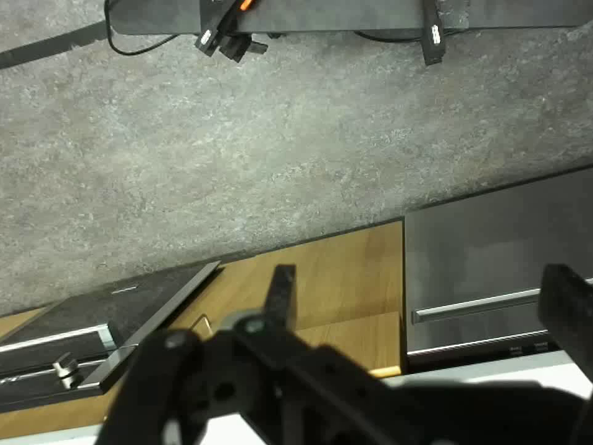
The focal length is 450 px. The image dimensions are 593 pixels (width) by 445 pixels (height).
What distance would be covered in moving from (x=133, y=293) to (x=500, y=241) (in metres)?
0.956

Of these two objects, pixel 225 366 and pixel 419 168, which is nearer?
pixel 225 366

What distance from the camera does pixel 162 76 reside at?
139.4 centimetres

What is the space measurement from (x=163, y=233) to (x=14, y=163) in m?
0.544

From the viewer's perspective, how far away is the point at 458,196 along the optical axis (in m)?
1.318

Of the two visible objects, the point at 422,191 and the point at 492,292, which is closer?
the point at 492,292

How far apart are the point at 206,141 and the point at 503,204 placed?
0.883 metres

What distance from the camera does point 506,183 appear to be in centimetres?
127.5

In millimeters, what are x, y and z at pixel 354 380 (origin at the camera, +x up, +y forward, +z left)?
(-31, 88, -12)

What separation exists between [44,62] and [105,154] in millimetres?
323

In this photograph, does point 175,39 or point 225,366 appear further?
point 175,39

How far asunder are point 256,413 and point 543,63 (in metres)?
1.326

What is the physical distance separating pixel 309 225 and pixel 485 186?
545 millimetres

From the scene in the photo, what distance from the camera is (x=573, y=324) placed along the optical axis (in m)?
0.132

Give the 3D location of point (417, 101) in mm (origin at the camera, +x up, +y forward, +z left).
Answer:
(343, 1265, -345)

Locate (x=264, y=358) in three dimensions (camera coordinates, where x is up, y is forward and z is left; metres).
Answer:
(-0.031, 0.103, 0.007)

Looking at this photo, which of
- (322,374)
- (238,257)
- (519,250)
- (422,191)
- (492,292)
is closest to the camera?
(322,374)

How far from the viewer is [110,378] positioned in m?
0.823

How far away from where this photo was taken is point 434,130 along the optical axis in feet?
4.192

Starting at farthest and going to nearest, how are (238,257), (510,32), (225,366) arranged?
(238,257), (510,32), (225,366)

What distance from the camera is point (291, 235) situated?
1.465 metres

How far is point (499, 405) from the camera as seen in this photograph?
0.088 meters

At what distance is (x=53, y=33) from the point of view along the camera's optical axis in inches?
56.02
